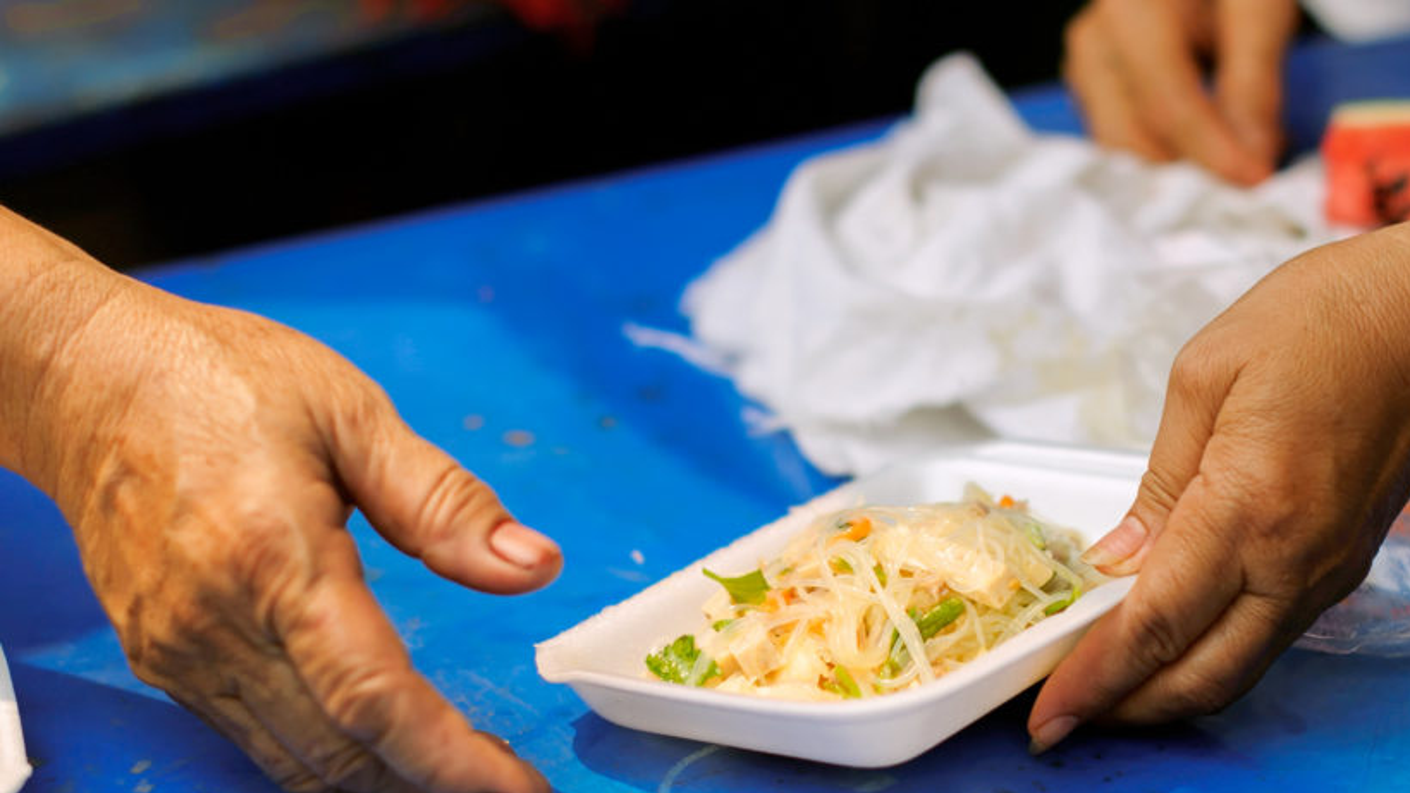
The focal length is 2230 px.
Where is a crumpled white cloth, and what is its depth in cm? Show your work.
Pixel: (984, 282)
Endpoints: (695, 334), (1319, 226)
Span in the image = √((1319 - 695)² + (334 - 226)²) = 633 px
Real span ≈ 26.1 cm
Depth = focal length · real span / span in the image = 2230 · 26.1 / 633 = 91.9 cm
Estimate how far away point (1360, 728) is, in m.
0.686
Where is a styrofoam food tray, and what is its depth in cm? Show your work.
Pixel: (877, 716)
Endpoints: (594, 706), (1130, 499)
Span in the image = √((1130 - 594)² + (706 - 499)²) = 575 px
Real span ≈ 17.0 cm
Depth = focal length · real span / span in the image = 2230 · 17.0 / 575 = 65.9 cm
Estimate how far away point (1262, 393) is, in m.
0.640
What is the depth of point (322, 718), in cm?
61.5
